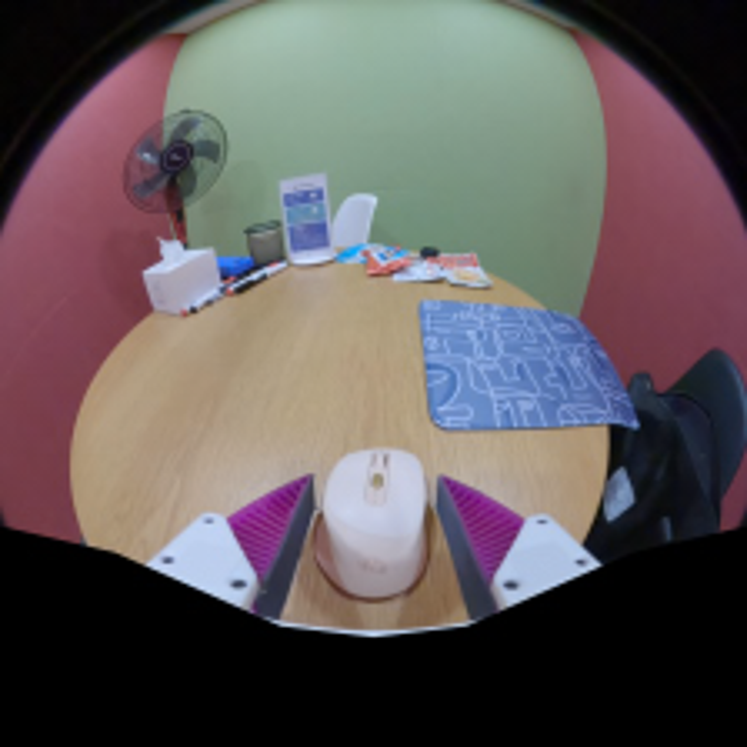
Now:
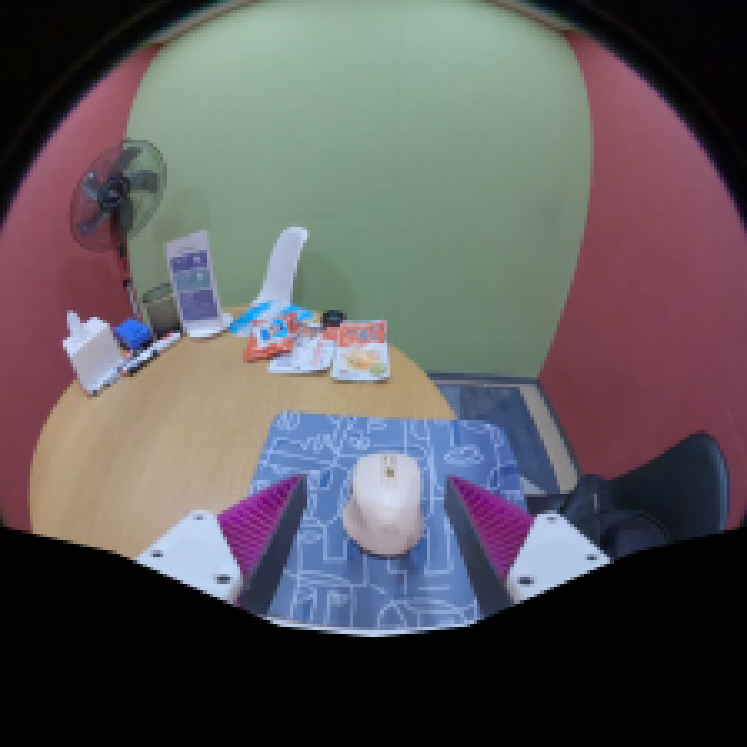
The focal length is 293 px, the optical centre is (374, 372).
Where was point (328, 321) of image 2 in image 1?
[426, 253]
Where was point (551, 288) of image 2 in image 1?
[580, 256]
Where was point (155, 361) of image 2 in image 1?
[265, 282]
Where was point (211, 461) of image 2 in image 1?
[374, 331]
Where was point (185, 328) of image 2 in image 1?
[291, 258]
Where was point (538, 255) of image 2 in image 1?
[567, 226]
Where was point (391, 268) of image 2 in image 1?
[441, 236]
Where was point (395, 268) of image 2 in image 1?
[444, 236]
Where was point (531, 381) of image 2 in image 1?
hidden
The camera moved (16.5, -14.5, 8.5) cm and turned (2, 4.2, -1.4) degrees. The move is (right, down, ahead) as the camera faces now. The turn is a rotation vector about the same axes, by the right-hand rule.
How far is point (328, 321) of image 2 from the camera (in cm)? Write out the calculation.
Match in image 1: (426, 253)
Lens distortion: too large to triangulate
Depth ≈ 53.3 cm
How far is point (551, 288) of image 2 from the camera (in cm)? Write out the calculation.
Match in image 1: (580, 256)
Lens distortion: too large to triangulate
Depth ≈ 123.9 cm
